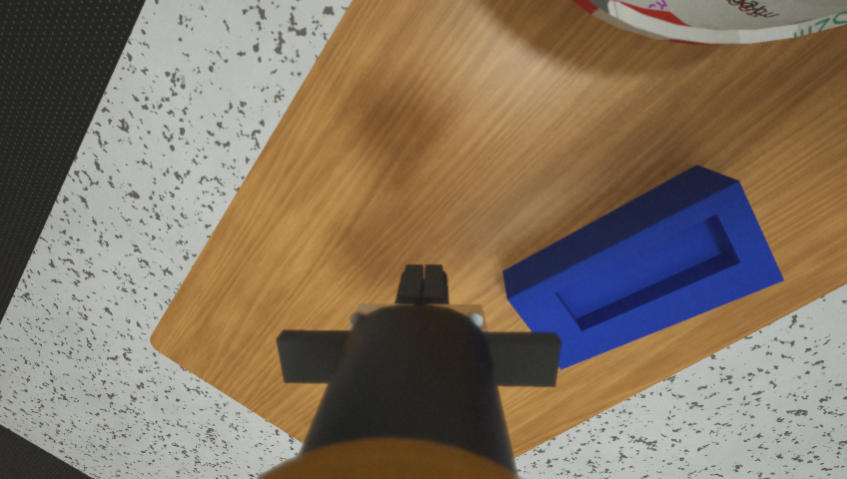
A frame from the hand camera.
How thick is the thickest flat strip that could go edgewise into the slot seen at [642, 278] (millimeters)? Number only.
32
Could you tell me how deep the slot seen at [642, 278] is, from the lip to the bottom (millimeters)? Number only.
12
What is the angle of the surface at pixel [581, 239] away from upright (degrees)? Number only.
0
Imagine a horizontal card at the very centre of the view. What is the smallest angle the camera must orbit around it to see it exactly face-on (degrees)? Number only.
26
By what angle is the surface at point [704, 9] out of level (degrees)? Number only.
56
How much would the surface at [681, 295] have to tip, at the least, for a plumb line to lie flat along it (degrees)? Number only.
90
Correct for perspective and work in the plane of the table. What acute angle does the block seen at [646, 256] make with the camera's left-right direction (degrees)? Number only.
38
